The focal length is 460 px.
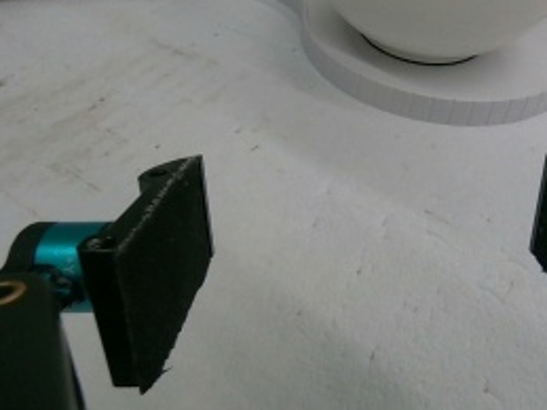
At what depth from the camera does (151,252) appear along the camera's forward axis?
3.33 inches

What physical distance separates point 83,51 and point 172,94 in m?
0.068

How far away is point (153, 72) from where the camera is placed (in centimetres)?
25.6

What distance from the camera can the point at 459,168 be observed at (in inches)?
7.98

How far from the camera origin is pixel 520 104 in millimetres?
219

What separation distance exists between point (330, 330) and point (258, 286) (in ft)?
0.100

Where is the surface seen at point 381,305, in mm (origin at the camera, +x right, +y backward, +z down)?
(38, -159, 36)

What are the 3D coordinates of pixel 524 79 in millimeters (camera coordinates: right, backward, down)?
(132, -227, -67)

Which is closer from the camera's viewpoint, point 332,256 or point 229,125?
point 332,256

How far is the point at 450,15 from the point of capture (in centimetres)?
19.3

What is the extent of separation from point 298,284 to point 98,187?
95 millimetres

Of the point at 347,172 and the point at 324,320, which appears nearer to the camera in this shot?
the point at 324,320

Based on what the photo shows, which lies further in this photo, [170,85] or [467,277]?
[170,85]

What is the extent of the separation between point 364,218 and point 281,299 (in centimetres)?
4.9

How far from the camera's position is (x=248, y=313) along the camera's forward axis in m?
0.159

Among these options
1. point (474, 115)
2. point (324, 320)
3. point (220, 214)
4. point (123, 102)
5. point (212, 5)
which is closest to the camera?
point (324, 320)

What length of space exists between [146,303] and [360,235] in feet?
0.369

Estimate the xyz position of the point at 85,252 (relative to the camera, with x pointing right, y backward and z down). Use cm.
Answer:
(-2.8, -7.4, 0.7)

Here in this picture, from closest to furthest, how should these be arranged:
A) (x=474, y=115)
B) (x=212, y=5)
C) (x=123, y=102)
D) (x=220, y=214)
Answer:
(x=220, y=214) → (x=474, y=115) → (x=123, y=102) → (x=212, y=5)

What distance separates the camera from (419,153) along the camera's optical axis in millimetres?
210

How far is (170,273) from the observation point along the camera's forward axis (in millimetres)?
92

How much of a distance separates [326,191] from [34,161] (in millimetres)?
127

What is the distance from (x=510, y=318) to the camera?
0.152 metres
